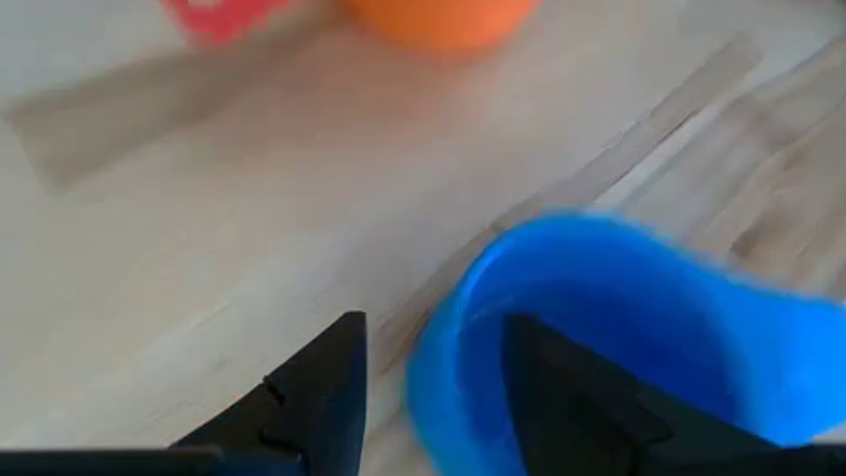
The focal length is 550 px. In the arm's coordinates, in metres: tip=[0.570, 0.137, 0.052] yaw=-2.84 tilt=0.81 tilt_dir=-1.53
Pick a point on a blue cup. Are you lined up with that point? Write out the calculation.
Blue cup: pixel (746, 347)
Where the gripper would land if lowered straight down: (428, 341)
Offset right in the image ≈ 0.078 m
Offset up in the image ≈ 0.003 m
Image right, in the arm's axes = (cos(yaw), sin(yaw)) = (cos(-2.84), sin(-2.84)) = (-0.955, -0.297)
Image up, in the arm's axes = (-sin(yaw), cos(yaw)) = (0.297, -0.955)
Move = offset right × image right + offset up × image up = 0.078 × (-0.955, -0.297) + 0.003 × (0.297, -0.955) = (-0.074, -0.026) m
New position = tip + move = (0.570, 0.137) + (-0.074, -0.026) = (0.496, 0.111) m
Length of the move = √((-0.074)² + (-0.026)²) = 0.078 m
Lined up (within 0.02 m)? 0.078 ≥ 0.02, so no
